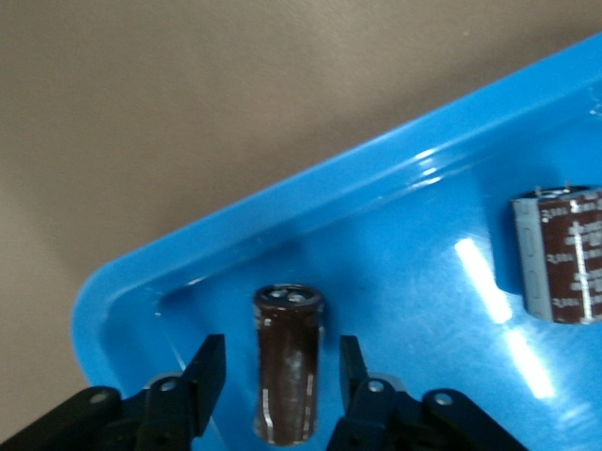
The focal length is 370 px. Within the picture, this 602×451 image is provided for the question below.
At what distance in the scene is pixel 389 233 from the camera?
0.154 meters

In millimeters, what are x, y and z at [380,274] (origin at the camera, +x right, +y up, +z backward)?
(33, -20, -158)

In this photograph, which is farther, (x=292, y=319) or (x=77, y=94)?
(x=77, y=94)

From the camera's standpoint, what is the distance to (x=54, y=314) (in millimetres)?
185

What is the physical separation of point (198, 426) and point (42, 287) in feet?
0.392

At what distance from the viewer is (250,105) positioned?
15.6cm

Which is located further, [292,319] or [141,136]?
[141,136]

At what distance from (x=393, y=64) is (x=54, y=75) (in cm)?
15.1

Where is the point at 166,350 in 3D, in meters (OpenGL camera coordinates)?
(-0.064, -0.057, -0.169)

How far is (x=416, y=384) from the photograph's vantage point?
164mm

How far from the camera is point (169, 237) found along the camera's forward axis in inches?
5.52

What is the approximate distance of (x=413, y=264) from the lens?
0.511 ft

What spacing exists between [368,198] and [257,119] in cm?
5.9

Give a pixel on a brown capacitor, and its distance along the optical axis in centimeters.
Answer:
[290, 363], 14.2 centimeters

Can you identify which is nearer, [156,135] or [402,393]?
[402,393]

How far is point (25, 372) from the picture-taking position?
0.632 ft

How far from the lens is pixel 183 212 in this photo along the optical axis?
168 millimetres

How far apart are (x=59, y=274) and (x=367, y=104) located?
0.554ft
